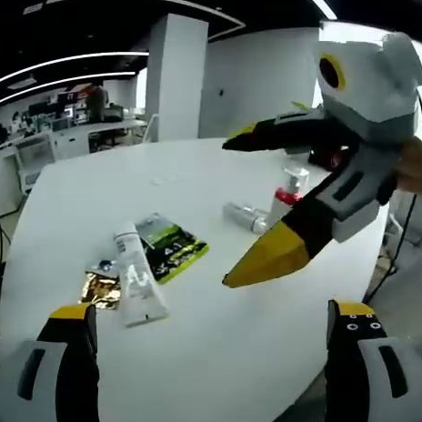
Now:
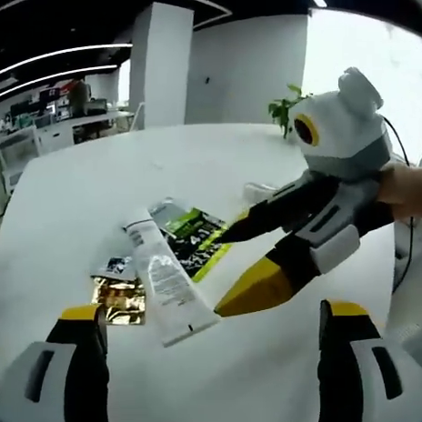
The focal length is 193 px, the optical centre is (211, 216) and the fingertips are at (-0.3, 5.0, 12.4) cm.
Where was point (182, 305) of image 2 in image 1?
[144, 299]
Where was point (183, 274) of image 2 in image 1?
[150, 277]
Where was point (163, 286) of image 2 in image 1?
[133, 284]
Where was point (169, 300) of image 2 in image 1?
[136, 294]
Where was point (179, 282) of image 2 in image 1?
[146, 282]
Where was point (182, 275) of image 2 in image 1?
[149, 277]
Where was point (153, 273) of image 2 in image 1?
[128, 274]
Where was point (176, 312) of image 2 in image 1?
[139, 304]
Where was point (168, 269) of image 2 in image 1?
[140, 272]
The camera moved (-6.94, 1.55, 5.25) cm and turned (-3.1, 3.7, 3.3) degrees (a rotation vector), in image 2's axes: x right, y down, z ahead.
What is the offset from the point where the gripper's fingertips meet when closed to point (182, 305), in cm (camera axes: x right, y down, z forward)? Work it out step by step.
Match in image 1: (144, 299)
Lens distortion: too large to triangulate
Depth by eye ≈ 17.7 cm
Right of the camera ≈ -2.9 cm
Down from the camera ≈ 8.9 cm
Offset = (right, down, depth) - fingertips = (-2.9, 8.9, 17.7) - (-0.3, 5.0, 12.4) = (-2.6, 3.9, 5.3) cm
Between the fingers? no
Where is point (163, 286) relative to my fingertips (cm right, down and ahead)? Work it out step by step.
Match in image 1: (133, 284)
Lens distortion: too large to triangulate
Depth by eye ≈ 18.7 cm
Right of the camera ≈ -5.0 cm
Down from the camera ≈ 7.4 cm
Offset = (right, down, depth) - fingertips = (-5.0, 7.4, 18.7) - (-0.3, 5.0, 12.4) = (-4.7, 2.4, 6.3) cm
Between the fingers? no
